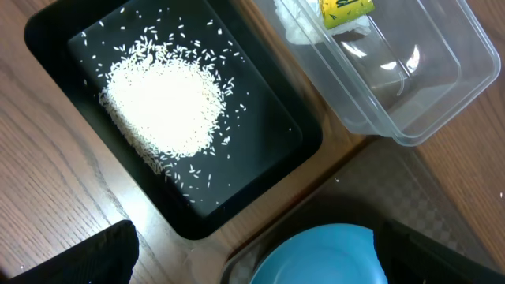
Assuming x increases rightward, does the yellow-green wrapper @ (x=341, y=11) have a smaller x-coordinate than the image's centre pixel?
a: no b: yes

a

Does moving the yellow-green wrapper @ (x=341, y=11) to the image centre require decreasing its x-coordinate?
a: no b: yes

b

